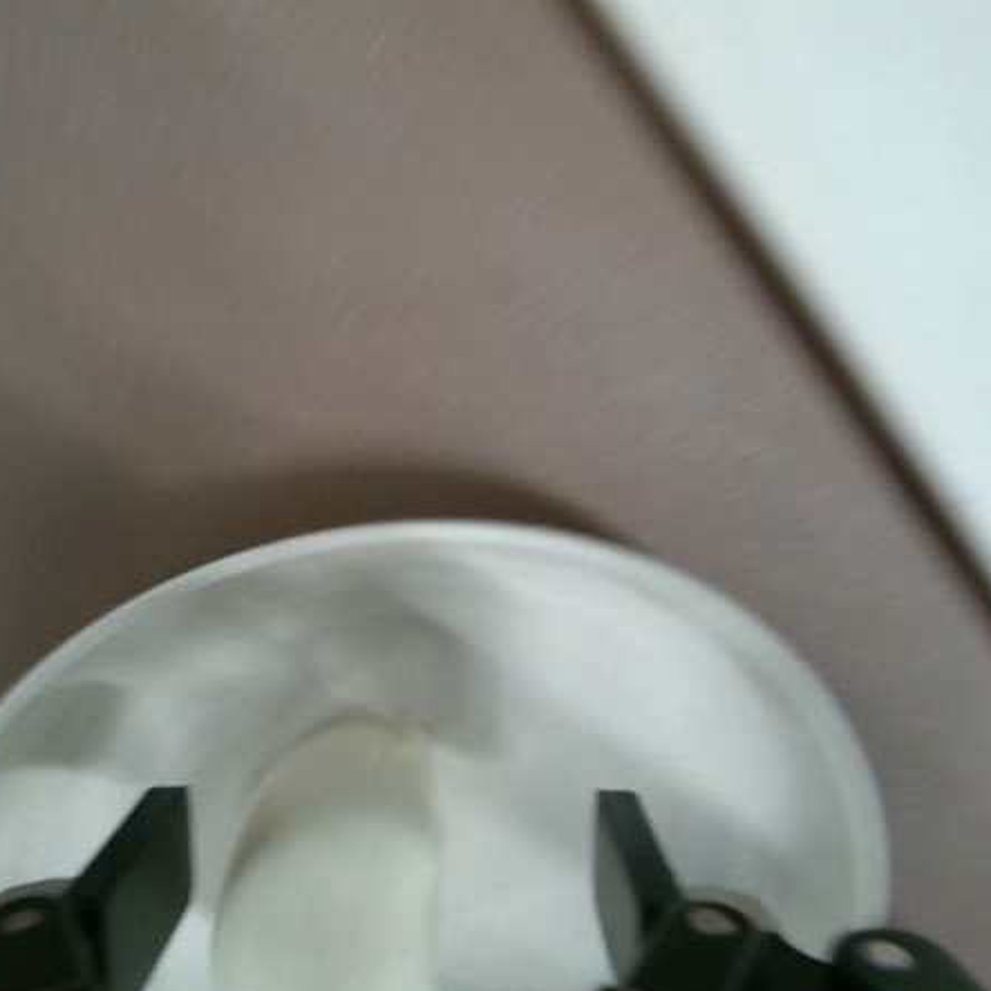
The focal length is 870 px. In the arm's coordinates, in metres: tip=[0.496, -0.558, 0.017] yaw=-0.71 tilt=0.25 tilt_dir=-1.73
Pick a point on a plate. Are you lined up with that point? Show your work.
Plate: at (560, 665)
Spot straight below the gripper: (391, 856)
Error right in the image ≈ 0.038 m
Error up in the image ≈ 0.028 m
Image right, in the arm's axes = (cos(yaw), sin(yaw)) = (cos(-0.71), sin(-0.71)) = (0.758, -0.652)
Image up, in the arm's axes = (-sin(yaw), cos(yaw)) = (0.652, 0.758)
Move = error right × image right + error up × image up = 0.038 × (0.758, -0.652) + 0.028 × (0.652, 0.758) = (0.047, -0.004) m
Goal = tip + move = (0.496, -0.558) + (0.047, -0.004) = (0.543, -0.562) m
Distance to move = √(0.047² + (-0.004)²) = 0.047 m
Lined up (within 0.02 m)? 0.047 ≥ 0.02, so no
